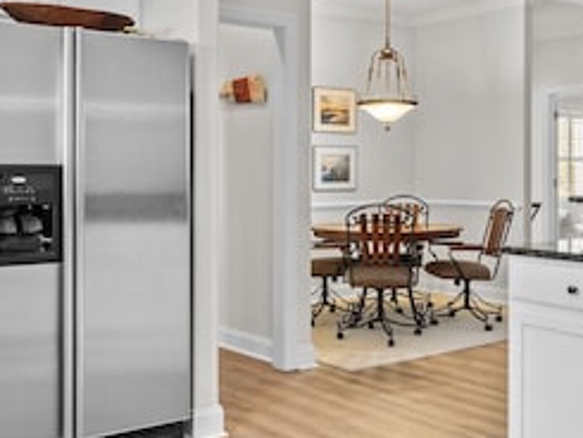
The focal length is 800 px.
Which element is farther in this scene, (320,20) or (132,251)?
(320,20)

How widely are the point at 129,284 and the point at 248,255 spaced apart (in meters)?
2.05

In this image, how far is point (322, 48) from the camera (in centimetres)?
754

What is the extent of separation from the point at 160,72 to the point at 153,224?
2.09ft

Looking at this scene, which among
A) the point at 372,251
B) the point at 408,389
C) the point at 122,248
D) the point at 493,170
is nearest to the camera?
the point at 122,248

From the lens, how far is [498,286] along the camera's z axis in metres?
7.26

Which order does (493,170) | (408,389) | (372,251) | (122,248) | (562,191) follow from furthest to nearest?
1. (562,191)
2. (493,170)
3. (372,251)
4. (408,389)
5. (122,248)

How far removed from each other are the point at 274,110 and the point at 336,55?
2.95 meters

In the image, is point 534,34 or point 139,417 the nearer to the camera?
point 139,417

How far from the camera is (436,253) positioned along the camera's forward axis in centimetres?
780

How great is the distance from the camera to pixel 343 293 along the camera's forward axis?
7.62 metres

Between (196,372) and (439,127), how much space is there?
16.2 feet

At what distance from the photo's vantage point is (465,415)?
3880 millimetres

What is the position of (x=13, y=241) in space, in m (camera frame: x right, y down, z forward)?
(-1.04, 0.08, 3.10)

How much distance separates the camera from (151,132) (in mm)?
3364

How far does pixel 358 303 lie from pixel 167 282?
3.48 m

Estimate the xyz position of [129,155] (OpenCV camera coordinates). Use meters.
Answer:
(-0.66, -0.26, 3.32)

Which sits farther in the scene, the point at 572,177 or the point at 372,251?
the point at 572,177

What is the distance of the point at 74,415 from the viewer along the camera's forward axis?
325 centimetres

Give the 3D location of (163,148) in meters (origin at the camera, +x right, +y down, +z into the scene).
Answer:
(-0.54, -0.30, 3.41)

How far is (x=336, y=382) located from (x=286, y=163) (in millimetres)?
1305

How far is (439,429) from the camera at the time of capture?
3682 millimetres

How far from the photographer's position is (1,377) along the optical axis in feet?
10.2
